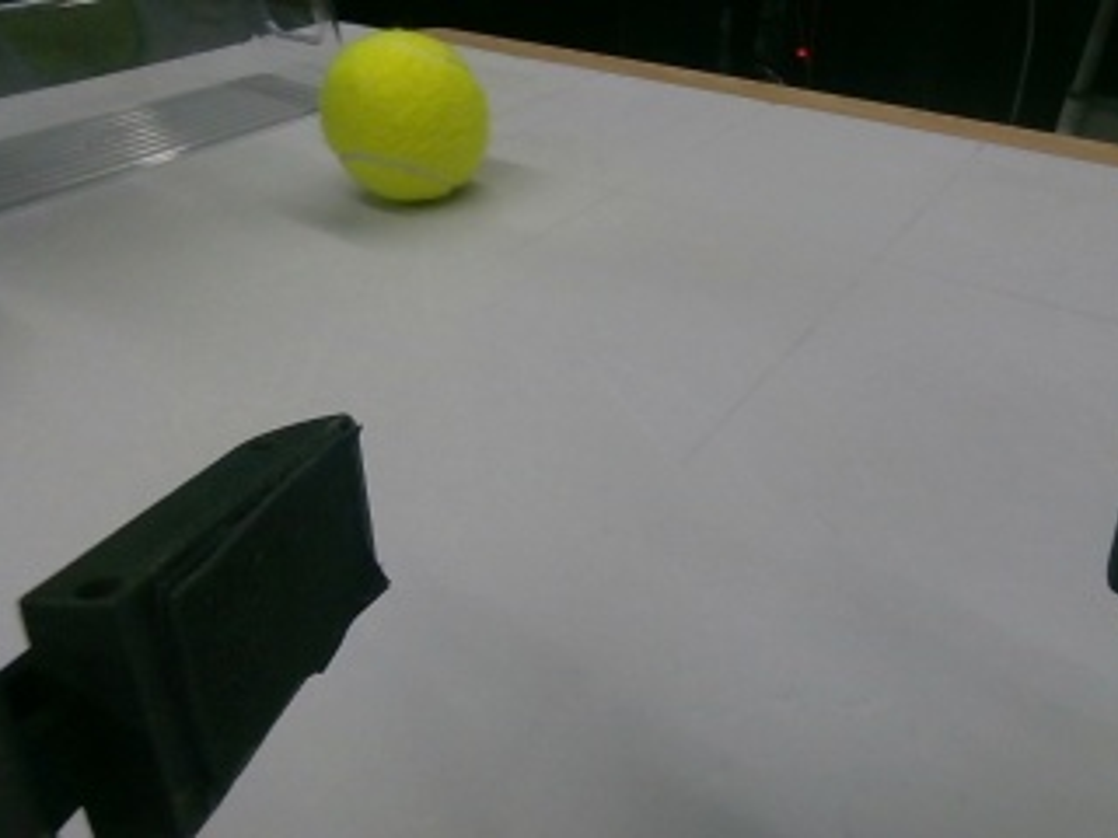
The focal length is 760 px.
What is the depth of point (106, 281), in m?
0.272
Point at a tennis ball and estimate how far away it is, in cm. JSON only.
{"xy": [403, 99], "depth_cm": 28.4}
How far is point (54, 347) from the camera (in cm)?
23.8
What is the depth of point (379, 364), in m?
0.233
